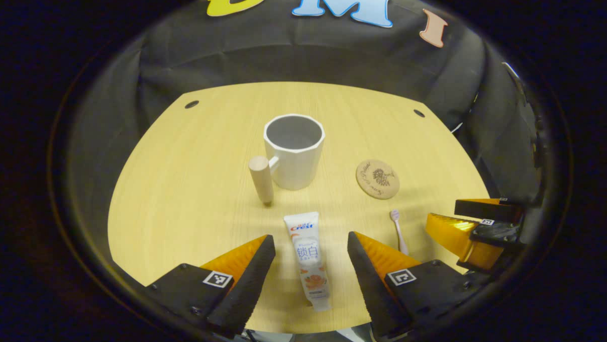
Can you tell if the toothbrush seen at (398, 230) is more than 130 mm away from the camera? Yes
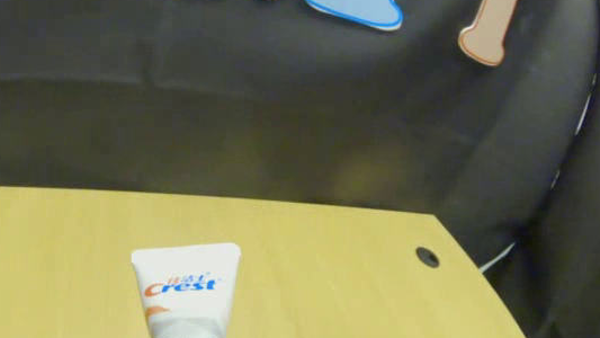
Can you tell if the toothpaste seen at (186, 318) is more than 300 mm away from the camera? No
